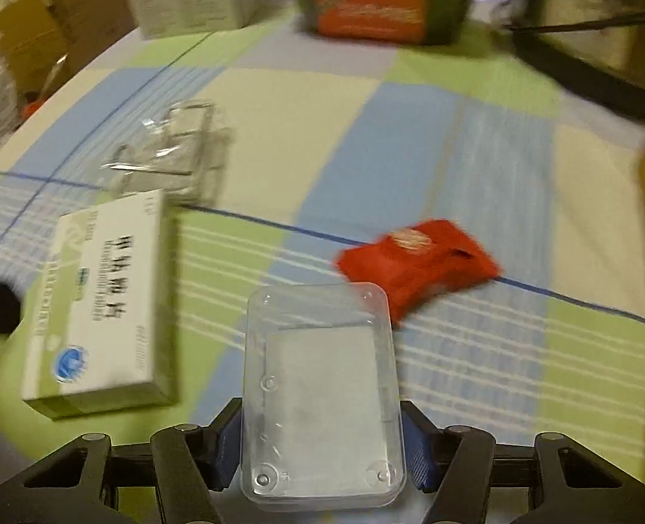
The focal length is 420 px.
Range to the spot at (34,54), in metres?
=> 0.84
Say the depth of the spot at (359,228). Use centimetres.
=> 23
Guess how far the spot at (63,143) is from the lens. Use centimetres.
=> 32
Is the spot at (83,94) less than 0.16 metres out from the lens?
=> no
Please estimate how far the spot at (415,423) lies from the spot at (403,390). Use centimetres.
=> 7
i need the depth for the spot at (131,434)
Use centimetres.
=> 17
